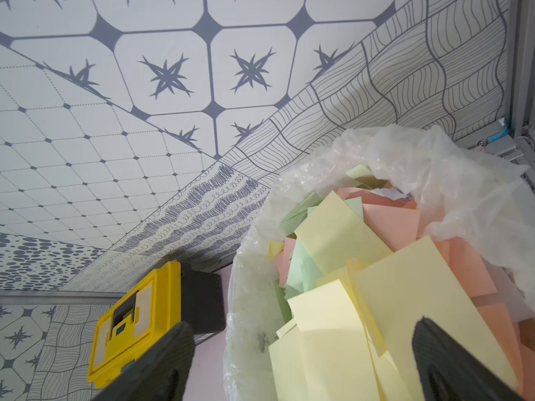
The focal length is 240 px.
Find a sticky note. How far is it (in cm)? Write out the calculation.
Pixel: (335, 235)
Endpoints: (317, 265), (362, 221)
Span in the image = √((362 - 317)² + (265 - 221)²) = 63 px
Real span ≈ 5.0 cm
Depth = focal length · real span / span in the image = 240 · 5.0 / 63 = 19.0 cm
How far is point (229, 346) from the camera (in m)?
0.198
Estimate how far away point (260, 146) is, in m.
0.359
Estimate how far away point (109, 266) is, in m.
0.646
